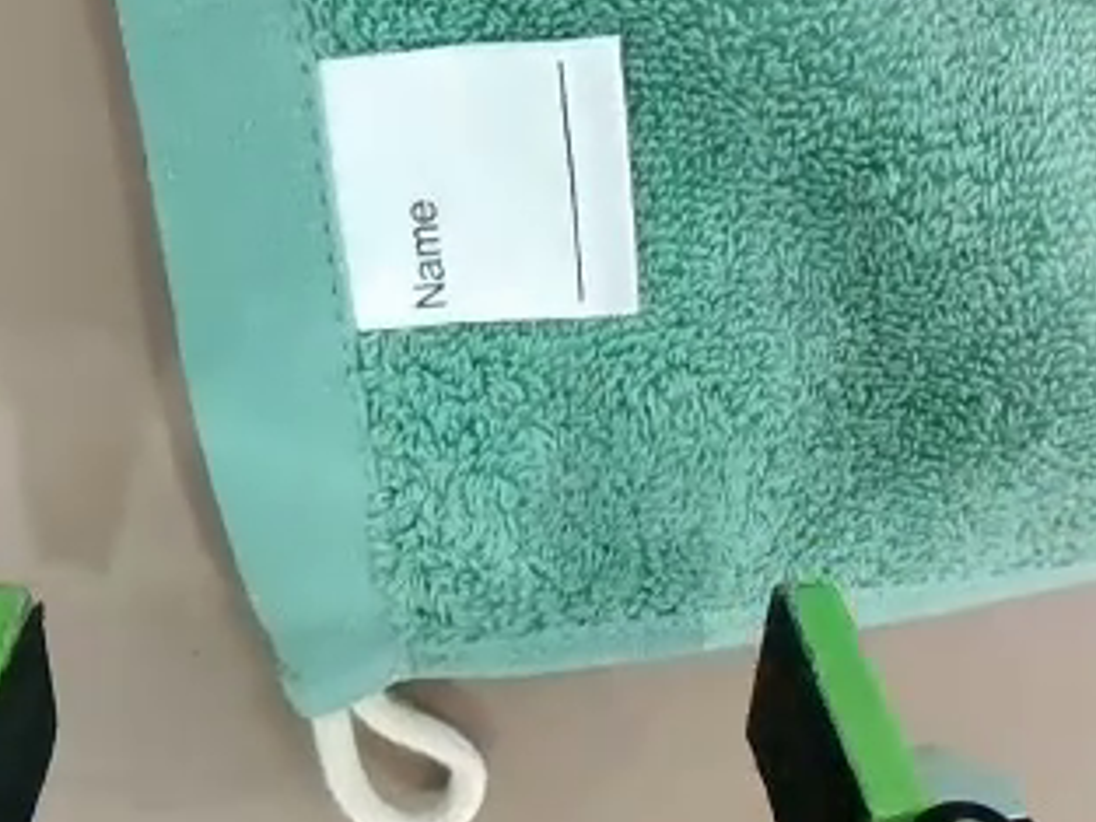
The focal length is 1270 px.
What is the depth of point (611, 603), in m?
0.159
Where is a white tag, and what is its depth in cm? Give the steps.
Position in the image: (484, 183)
Opposite edges: (335, 196), (629, 174)
Size in the image = sqrt((629 - 335)**2 + (196 - 174)**2) = 295 px
True size ~ 3.1 cm
Depth = focal length * true size / size in the image = 1270 * 3.1 / 295 = 13.3 cm
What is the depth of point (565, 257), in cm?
13.7
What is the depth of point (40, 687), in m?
0.123
